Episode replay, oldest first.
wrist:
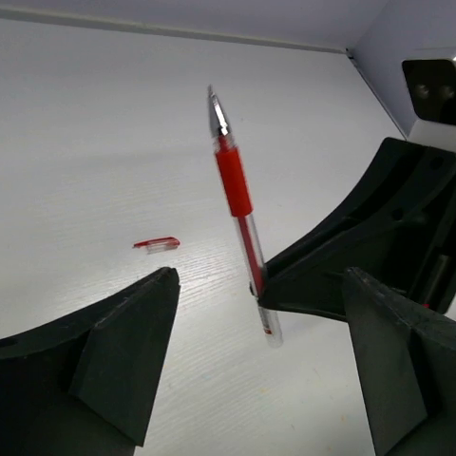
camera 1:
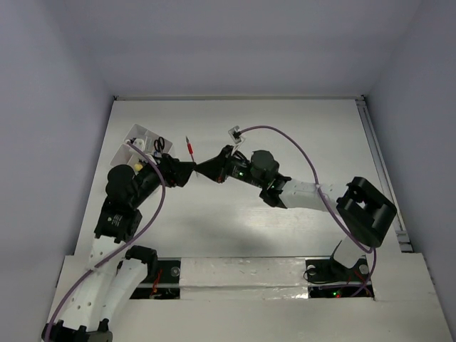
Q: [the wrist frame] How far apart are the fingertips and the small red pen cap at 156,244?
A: 30.0 cm
